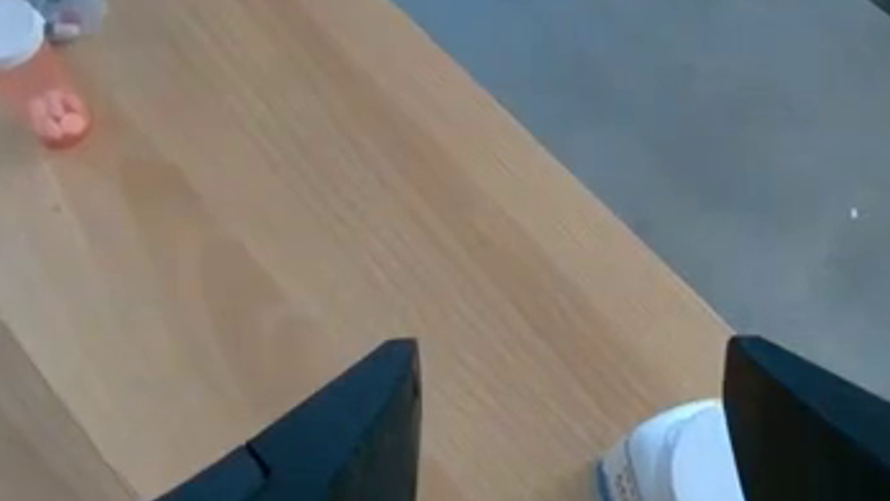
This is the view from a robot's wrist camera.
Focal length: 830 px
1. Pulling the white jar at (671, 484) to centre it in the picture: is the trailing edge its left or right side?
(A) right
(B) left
(A)
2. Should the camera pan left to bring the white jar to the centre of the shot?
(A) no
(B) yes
(A)
